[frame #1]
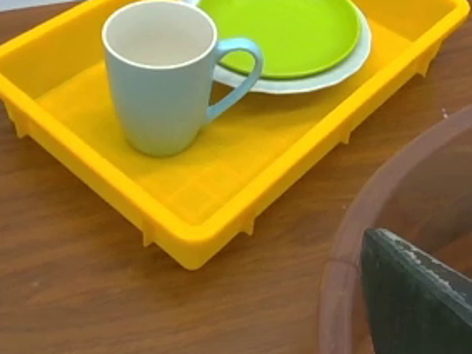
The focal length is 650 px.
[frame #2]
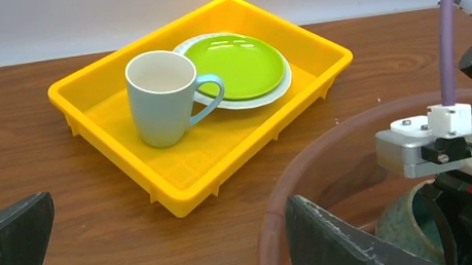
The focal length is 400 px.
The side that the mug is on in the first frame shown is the left.
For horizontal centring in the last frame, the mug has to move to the right.
